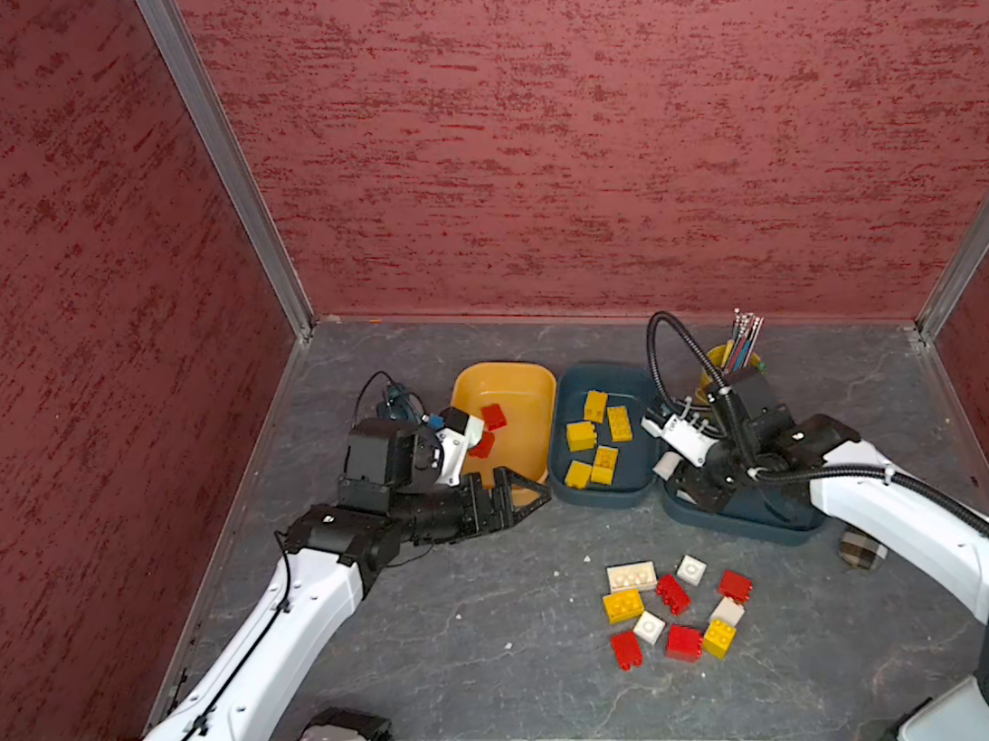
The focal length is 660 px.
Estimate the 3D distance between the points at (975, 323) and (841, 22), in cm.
59.5
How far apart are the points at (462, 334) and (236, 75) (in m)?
0.527
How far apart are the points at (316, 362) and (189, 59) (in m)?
0.503
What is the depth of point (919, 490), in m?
0.539
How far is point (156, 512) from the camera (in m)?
0.860
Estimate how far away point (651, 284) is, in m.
1.220
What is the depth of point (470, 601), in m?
0.899
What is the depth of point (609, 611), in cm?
88.3
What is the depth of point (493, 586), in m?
0.913
